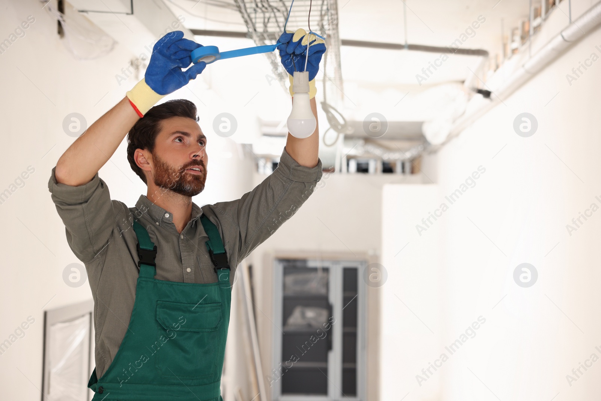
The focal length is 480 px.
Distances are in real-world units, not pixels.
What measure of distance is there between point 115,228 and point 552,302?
1.97 meters

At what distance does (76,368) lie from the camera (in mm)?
2049

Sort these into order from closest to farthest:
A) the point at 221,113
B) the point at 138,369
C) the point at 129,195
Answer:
the point at 138,369 < the point at 129,195 < the point at 221,113

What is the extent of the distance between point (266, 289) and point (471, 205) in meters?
2.83

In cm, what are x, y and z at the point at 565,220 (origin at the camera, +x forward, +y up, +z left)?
(210, -9, -116)

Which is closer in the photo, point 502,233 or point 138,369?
point 138,369

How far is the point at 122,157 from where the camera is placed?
240 centimetres

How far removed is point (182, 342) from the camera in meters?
1.16

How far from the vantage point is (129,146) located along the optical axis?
150 centimetres

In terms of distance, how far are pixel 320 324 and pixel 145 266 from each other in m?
4.95

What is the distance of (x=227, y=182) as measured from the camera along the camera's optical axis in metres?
4.01

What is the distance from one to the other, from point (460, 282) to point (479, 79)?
164 centimetres

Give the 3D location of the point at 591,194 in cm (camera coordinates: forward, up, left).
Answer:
(186, 2, -113)

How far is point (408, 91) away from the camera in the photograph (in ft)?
14.2

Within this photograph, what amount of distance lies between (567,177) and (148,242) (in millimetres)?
1801

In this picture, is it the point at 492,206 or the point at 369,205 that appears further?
the point at 369,205

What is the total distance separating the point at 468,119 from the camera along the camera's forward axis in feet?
11.7

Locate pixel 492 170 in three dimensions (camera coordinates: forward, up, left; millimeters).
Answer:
(3174, 197, -1272)

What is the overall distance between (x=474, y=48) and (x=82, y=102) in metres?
2.54

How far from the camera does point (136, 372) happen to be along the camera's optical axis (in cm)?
111

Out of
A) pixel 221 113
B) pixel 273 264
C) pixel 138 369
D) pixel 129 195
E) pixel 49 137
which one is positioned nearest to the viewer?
pixel 138 369

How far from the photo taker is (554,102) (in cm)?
225

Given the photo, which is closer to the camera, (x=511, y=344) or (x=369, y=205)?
(x=511, y=344)
